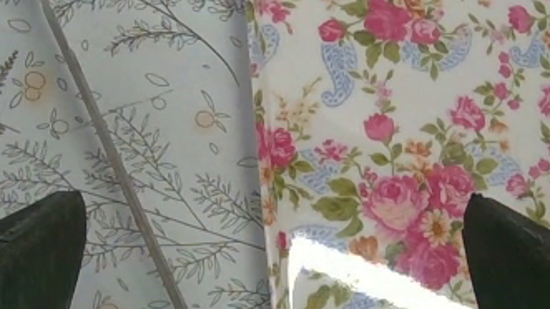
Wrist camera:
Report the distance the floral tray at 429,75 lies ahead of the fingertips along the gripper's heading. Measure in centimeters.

15.6 cm or so.

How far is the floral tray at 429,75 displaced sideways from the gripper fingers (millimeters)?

About 77 mm to the right, I think.

